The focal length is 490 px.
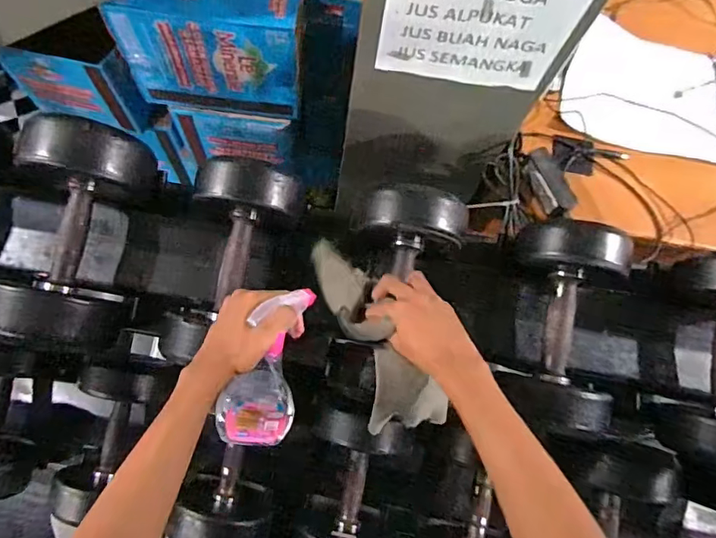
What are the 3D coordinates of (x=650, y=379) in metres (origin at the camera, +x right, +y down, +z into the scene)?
(0.388, 0.148, 0.686)

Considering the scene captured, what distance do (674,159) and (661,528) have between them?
63.5 centimetres

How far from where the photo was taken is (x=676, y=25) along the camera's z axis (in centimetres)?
94.5

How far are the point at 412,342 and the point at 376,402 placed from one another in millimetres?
80

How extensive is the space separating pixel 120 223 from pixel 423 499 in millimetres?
648

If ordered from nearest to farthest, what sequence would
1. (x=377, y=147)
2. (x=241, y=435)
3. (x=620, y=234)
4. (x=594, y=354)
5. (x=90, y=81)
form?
(x=241, y=435)
(x=620, y=234)
(x=594, y=354)
(x=377, y=147)
(x=90, y=81)

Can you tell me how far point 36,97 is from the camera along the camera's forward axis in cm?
107.0

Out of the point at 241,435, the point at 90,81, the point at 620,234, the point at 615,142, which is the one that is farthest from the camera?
the point at 90,81

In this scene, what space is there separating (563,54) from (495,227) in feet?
0.885

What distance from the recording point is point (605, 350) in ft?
2.203

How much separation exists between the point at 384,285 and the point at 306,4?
0.631 meters

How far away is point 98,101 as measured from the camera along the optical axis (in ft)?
3.469

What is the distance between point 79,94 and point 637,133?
112.1 cm

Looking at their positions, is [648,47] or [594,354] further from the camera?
[648,47]

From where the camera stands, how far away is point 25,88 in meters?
1.055

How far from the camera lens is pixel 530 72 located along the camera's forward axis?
0.627 meters

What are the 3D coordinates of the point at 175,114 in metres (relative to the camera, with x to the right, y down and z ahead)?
(-0.418, -0.349, 1.080)

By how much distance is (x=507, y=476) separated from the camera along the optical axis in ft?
1.425

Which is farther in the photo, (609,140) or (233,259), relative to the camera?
(609,140)

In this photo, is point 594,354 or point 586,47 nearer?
point 594,354

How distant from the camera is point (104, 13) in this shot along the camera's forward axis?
0.839 m

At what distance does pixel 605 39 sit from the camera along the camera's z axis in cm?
91.2

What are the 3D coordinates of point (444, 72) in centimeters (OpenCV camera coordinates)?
(10.7, -25.1, 63.9)
